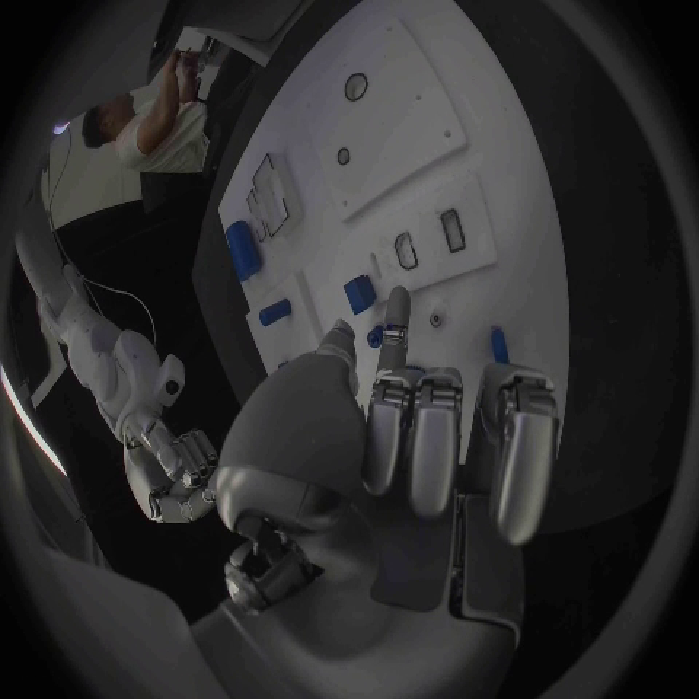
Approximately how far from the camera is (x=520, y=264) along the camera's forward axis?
0.339ft

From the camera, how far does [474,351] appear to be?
0.142 meters

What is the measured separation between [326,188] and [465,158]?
0.118 meters

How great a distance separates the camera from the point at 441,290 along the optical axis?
0.464 feet

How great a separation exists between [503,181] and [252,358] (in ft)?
1.330

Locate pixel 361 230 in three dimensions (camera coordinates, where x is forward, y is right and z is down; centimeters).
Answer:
(15.9, 0.8, -8.2)

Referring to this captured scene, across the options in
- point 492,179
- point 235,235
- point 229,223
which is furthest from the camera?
point 229,223

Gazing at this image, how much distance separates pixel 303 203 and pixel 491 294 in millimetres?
182

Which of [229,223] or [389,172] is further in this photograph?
[229,223]

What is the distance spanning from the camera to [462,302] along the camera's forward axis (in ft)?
0.445

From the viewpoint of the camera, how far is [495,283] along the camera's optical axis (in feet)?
0.386

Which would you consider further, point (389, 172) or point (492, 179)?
point (389, 172)

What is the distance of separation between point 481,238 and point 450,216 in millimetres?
23

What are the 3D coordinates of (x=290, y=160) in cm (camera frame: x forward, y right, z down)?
(16.7, -6.5, -15.9)

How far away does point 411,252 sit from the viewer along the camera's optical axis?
0.137 meters

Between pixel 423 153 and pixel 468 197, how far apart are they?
0.039 metres

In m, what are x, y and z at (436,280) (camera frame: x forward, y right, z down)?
(0.134, 0.060, -0.041)

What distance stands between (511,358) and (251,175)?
0.326 m

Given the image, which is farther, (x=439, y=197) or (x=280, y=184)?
(x=280, y=184)

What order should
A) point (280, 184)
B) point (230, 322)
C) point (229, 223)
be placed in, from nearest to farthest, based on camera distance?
point (280, 184), point (229, 223), point (230, 322)

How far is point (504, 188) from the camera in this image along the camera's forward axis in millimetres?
93

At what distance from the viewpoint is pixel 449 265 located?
12.5 cm

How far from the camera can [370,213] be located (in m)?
0.149
